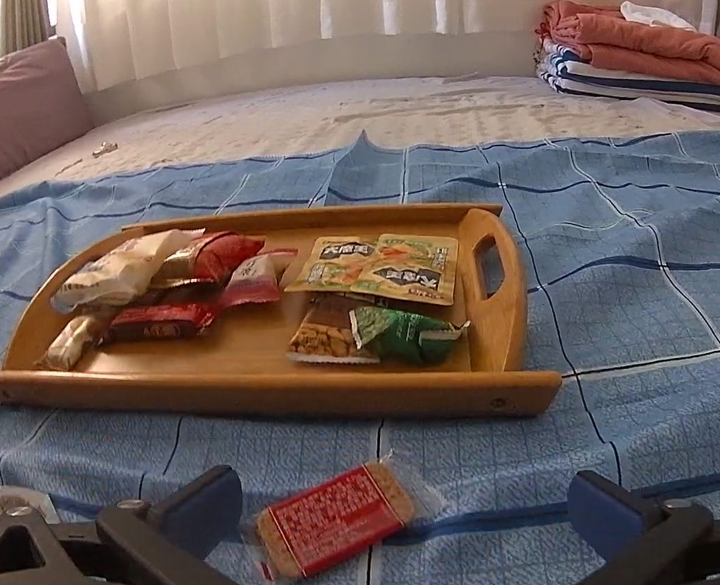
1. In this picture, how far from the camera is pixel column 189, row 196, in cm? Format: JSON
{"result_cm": 60.5}
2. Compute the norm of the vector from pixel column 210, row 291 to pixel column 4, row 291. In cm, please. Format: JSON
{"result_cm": 28.2}
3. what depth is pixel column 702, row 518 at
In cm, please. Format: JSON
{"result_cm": 6.9}
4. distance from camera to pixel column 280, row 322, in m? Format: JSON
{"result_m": 0.336}
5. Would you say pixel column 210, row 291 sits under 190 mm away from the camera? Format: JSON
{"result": false}
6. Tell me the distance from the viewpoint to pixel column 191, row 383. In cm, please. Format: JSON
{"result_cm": 26.1}
